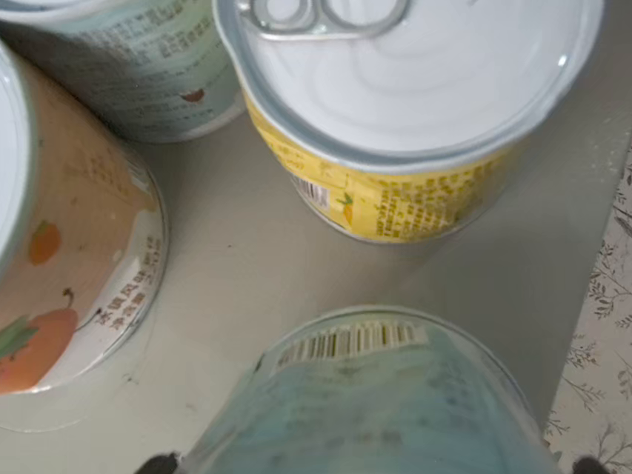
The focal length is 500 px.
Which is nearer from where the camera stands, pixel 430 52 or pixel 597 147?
pixel 430 52

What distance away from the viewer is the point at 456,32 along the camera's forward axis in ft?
0.298

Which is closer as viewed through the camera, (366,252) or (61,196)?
(61,196)

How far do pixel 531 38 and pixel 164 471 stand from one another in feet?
0.325

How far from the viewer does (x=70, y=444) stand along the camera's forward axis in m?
0.147

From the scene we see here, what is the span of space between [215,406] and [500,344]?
80 mm

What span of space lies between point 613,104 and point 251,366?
0.132 meters

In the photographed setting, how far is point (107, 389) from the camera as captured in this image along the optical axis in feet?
0.488

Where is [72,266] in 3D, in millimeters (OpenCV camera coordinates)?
(-50, 5, 112)

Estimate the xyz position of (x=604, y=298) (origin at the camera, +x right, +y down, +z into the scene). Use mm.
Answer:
(282, 55, 460)

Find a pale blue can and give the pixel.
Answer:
[364,430]

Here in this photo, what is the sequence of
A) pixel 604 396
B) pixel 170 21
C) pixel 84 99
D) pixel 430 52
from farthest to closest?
1. pixel 604 396
2. pixel 84 99
3. pixel 170 21
4. pixel 430 52

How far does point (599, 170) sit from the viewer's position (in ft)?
0.462

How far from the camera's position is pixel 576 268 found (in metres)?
0.136

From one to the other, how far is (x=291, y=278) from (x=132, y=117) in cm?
6.2

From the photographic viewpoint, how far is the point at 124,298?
141 millimetres

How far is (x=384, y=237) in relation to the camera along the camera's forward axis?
13.9 centimetres

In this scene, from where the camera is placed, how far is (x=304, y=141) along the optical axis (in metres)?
0.091
